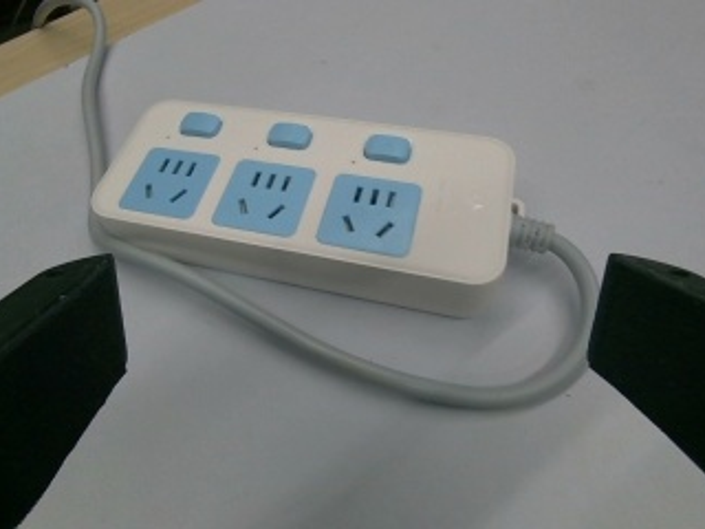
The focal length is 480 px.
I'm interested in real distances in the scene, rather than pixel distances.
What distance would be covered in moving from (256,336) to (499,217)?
0.336 feet

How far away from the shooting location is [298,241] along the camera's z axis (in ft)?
0.575

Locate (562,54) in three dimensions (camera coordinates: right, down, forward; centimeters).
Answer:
(11.4, -11.4, 26.6)

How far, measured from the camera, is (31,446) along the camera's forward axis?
6.3 cm

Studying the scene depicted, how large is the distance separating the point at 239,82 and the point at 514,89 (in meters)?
0.150

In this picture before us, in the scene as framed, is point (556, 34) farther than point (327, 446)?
Yes

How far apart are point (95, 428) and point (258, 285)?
0.081 metres

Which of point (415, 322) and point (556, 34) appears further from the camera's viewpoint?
point (556, 34)

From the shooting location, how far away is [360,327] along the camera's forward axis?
188mm

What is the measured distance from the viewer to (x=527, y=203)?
21.5cm

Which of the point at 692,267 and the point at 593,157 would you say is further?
the point at 593,157

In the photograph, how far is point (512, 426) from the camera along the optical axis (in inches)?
6.58

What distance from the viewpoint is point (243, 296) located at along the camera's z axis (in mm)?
196

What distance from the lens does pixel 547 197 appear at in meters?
0.217

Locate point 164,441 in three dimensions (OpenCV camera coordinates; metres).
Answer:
(-0.068, 0.064, 0.168)

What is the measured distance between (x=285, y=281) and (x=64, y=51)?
274 mm

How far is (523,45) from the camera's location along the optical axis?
27.1 centimetres

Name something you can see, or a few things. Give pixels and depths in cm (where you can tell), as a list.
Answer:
- power strip (307, 217): 18.1 cm
- floppy cord (426, 391)
